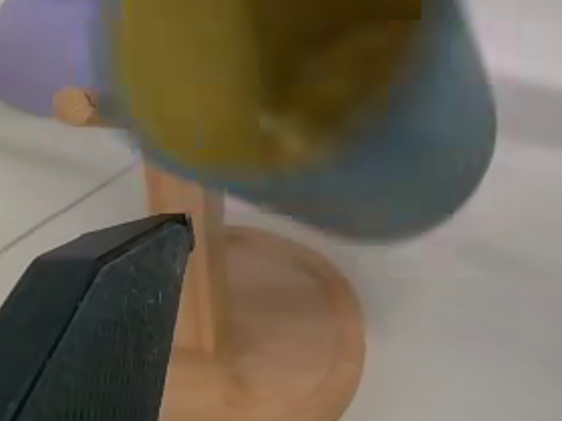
Query: What is the depth value of the point at x=77, y=361?
Result: Roughly 2.8 inches
Query: What is the depth value of the point at x=323, y=303?
Result: Roughly 12.5 inches
Query: What is the depth value of the point at x=283, y=381?
Result: Roughly 11.3 inches
Query: What is the depth value of the point at x=39, y=166?
Result: Roughly 16.4 inches
Query: What is the depth value of the point at x=276, y=403?
Result: Roughly 11.0 inches
Query: What is the depth value of the point at x=214, y=369?
Result: Roughly 11.5 inches
